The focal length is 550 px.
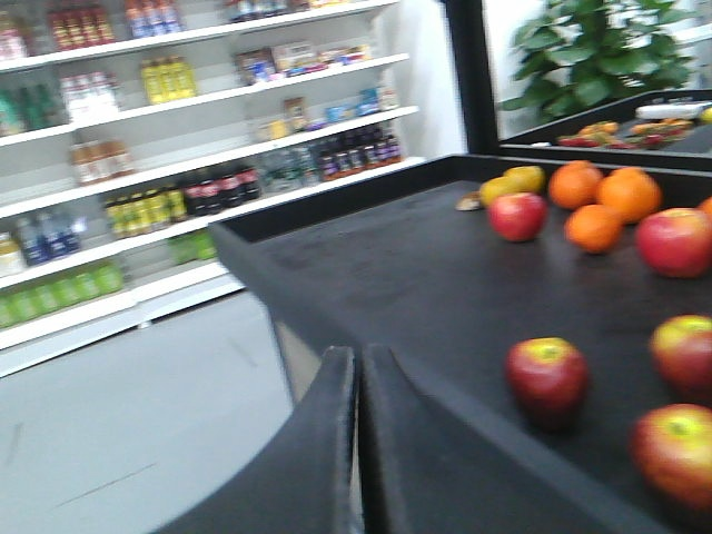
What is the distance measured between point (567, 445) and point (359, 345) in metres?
0.24

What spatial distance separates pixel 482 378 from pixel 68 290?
262.4 cm

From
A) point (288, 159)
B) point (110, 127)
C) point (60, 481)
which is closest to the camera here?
point (60, 481)

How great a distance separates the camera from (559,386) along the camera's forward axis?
50.4cm

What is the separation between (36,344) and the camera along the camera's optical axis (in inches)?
100.64

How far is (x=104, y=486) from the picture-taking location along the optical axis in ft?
5.38

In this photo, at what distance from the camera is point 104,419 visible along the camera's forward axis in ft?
6.57

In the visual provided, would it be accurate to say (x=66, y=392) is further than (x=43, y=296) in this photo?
No

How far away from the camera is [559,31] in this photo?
2809 millimetres

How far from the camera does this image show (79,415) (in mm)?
2060

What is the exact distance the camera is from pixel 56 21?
2.47 metres

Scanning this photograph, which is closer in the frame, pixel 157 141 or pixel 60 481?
pixel 60 481

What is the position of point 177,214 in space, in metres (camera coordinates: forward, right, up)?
(2.881, -0.915, 0.198)

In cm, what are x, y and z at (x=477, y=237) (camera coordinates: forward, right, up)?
(107.7, 24.4, 2.8)

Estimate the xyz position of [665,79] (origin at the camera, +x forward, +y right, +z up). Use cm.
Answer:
(254.2, 143.8, 79.5)

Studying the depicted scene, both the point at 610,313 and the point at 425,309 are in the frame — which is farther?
the point at 425,309

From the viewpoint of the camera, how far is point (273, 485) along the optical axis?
0.07m

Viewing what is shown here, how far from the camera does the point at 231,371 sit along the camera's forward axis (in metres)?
2.15

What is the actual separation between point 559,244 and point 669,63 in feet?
6.83

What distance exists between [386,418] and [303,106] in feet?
10.58

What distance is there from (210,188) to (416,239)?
1.98 metres

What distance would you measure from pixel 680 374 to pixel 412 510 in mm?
536

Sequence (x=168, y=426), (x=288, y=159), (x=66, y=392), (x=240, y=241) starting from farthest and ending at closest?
(x=288, y=159) > (x=66, y=392) > (x=168, y=426) > (x=240, y=241)
